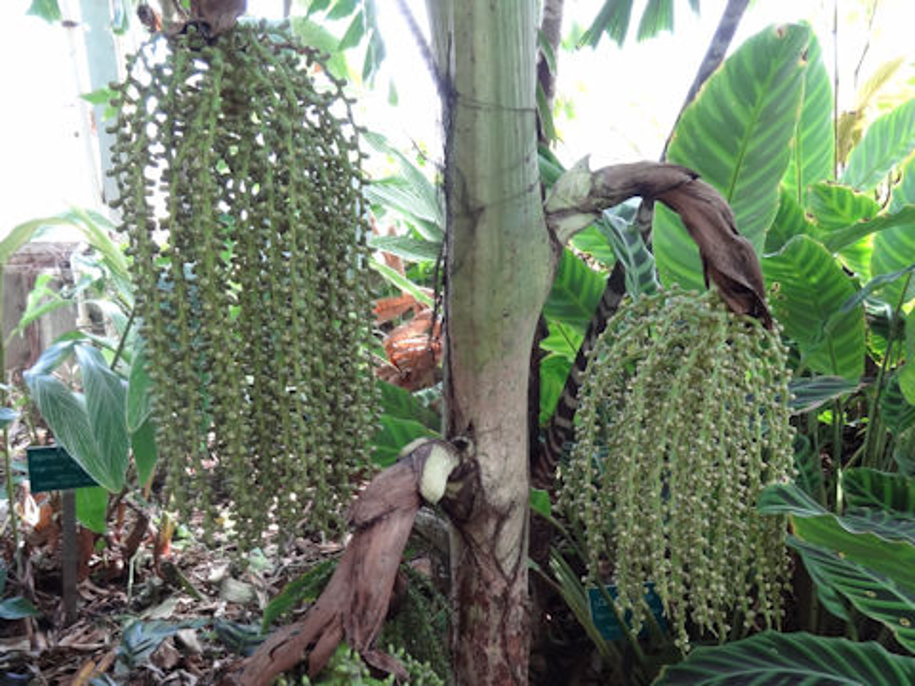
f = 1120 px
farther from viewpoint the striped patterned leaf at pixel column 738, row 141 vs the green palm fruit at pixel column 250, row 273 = striped patterned leaf
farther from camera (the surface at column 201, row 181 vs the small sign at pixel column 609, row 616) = small sign at pixel column 609, row 616
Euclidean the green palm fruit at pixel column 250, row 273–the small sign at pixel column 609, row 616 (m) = 1.04
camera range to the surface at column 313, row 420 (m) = 1.54
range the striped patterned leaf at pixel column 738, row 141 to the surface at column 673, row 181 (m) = 0.40
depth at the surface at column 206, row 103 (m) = 1.48
